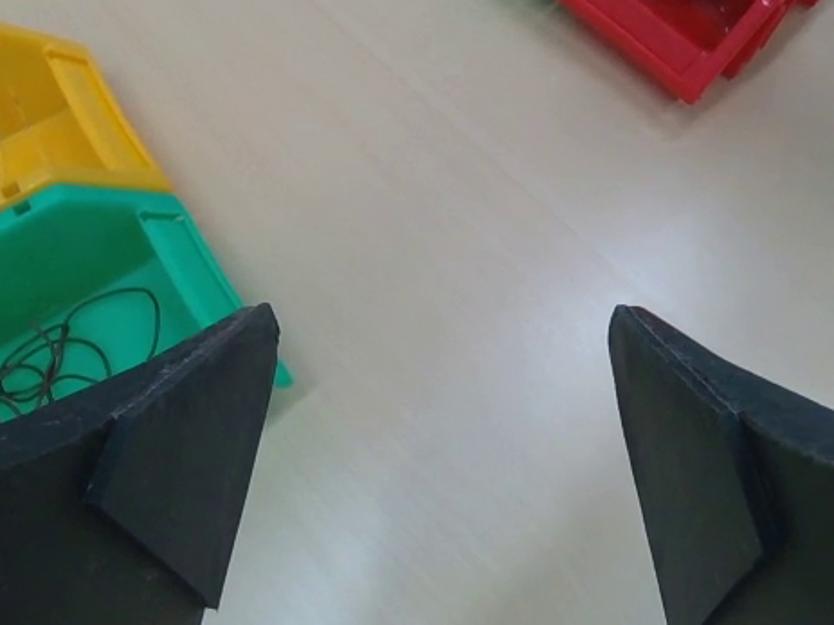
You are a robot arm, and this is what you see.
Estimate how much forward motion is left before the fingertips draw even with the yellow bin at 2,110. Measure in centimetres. Estimated 21.9 centimetres.
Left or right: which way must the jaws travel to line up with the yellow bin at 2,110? It's left for the yellow bin at 2,110.
